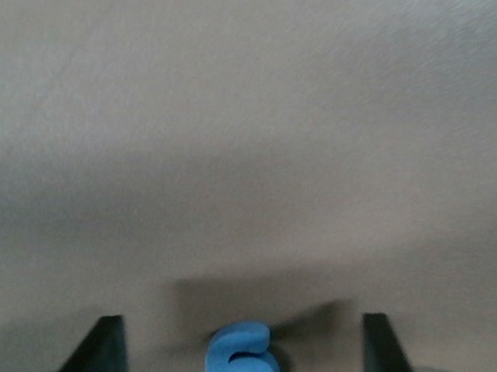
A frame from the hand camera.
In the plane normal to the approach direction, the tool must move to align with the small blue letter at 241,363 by 0.1 cm left and 1.3 cm down.
